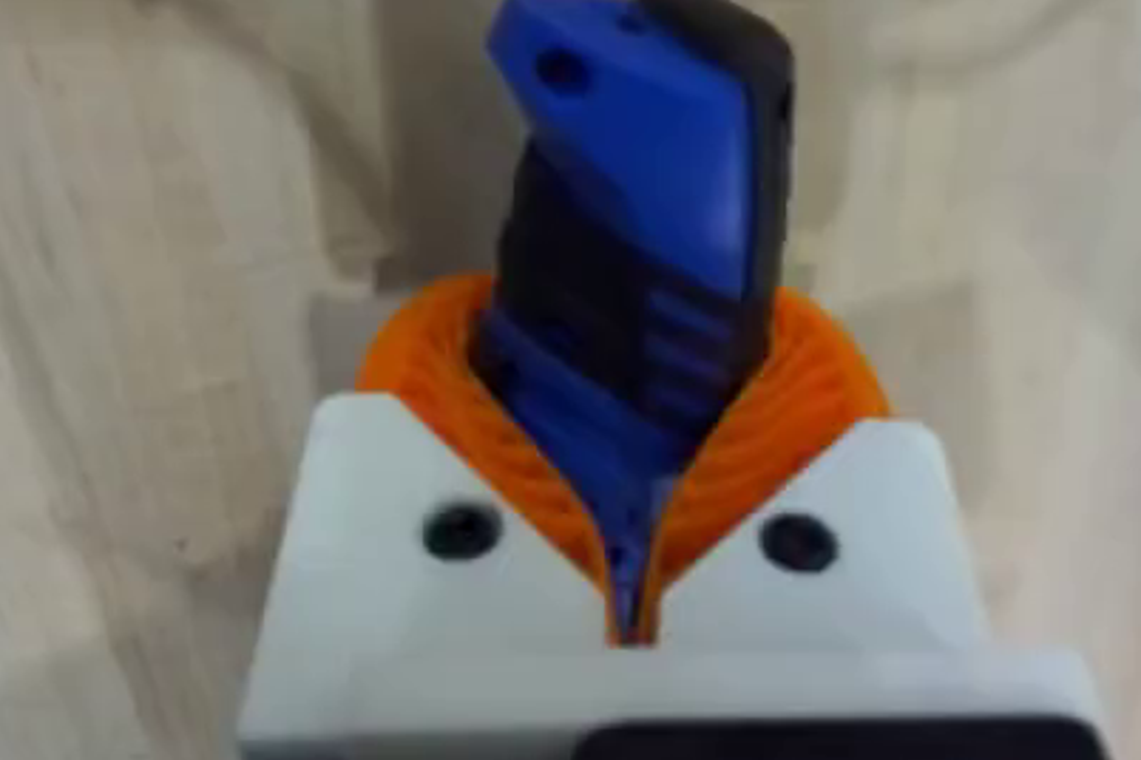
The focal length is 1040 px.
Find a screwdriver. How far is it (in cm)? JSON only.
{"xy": [640, 191], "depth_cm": 15.3}
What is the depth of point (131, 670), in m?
0.241
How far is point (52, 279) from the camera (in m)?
0.200
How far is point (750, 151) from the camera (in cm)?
14.9
